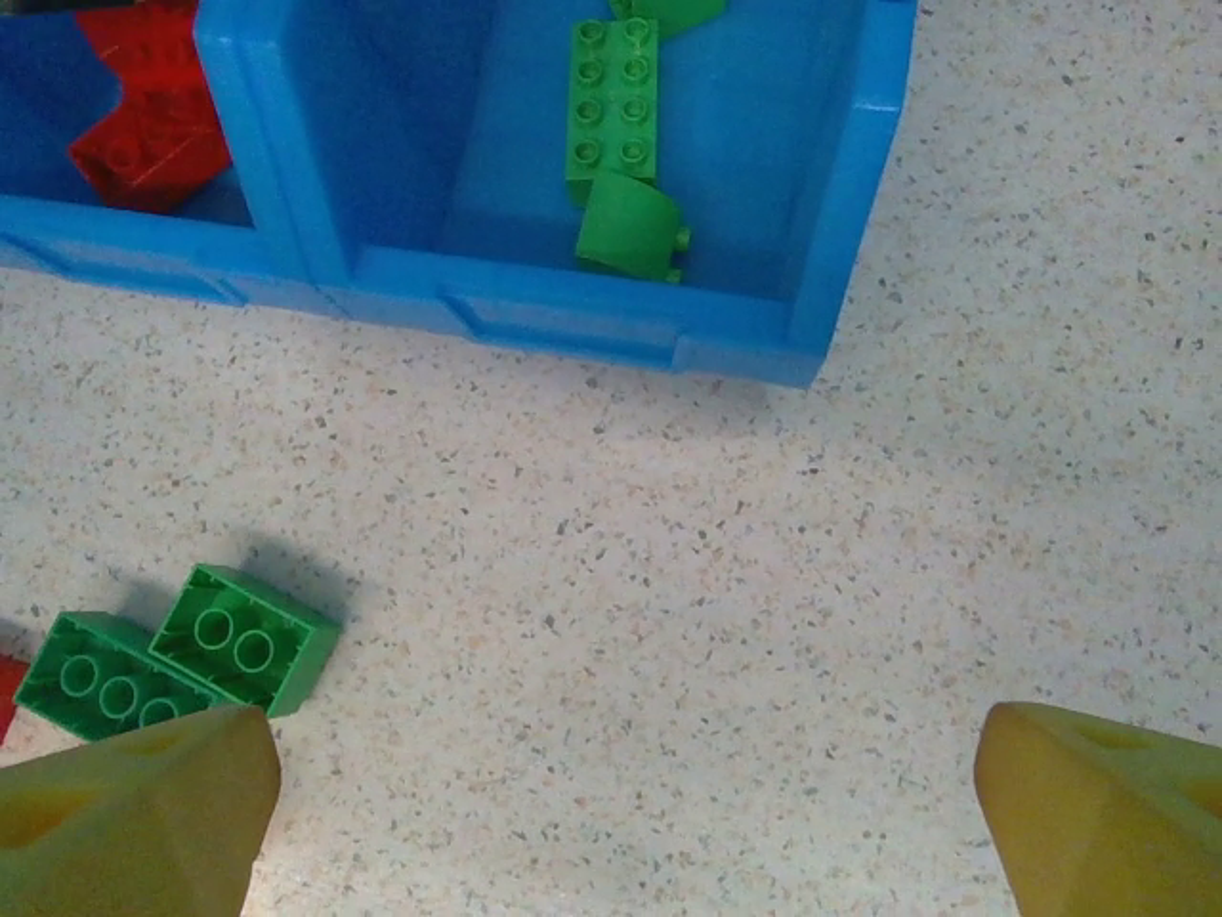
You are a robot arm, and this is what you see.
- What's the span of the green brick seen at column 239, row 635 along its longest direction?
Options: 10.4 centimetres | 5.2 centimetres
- 5.2 centimetres
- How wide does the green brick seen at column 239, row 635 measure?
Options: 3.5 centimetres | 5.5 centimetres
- 3.5 centimetres
